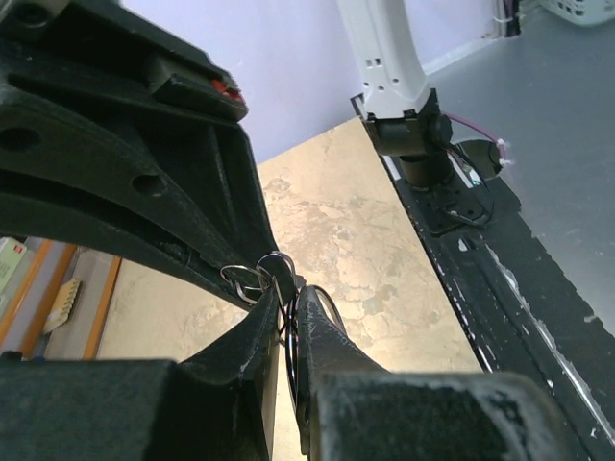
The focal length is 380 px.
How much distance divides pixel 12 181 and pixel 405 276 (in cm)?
42.8

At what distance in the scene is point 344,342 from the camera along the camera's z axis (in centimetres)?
9.0

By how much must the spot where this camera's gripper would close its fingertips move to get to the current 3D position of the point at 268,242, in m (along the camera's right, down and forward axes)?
(-0.011, -0.021, 0.013)

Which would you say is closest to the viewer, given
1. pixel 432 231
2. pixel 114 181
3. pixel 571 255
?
pixel 114 181

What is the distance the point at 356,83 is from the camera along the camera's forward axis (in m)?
0.736

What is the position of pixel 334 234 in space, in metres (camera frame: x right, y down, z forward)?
(0.034, 0.002, 0.565)

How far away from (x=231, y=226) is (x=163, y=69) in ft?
0.188

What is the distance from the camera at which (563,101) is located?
1.704 feet

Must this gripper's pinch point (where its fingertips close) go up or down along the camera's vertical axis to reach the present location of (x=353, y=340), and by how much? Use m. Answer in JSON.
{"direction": "down", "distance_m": 0.103}

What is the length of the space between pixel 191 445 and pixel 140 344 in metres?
0.642

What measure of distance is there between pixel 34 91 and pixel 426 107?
1.301 ft

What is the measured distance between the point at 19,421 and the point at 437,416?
0.114ft

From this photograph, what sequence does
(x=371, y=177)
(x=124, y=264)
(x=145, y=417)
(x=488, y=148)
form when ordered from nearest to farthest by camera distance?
(x=145, y=417), (x=488, y=148), (x=371, y=177), (x=124, y=264)

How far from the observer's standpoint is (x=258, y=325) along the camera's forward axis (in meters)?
0.102

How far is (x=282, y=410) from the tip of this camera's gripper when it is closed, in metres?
0.058

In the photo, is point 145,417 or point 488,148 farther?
point 488,148

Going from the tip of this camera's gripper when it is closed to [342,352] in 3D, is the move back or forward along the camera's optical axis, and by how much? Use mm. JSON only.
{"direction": "back", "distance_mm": 65}

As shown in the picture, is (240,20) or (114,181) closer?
(114,181)

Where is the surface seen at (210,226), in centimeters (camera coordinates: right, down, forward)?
(-3.4, -0.3, 12.7)

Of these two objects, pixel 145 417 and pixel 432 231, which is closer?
pixel 145 417

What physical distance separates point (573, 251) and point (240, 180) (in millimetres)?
390

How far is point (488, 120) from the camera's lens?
56.0cm

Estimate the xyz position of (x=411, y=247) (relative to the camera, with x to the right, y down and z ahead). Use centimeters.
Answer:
(13.1, 1.8, 49.2)

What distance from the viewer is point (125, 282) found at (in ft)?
2.361

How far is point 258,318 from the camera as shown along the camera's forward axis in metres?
0.107

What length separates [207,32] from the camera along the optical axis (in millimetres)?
633

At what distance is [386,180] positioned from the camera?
0.587 metres
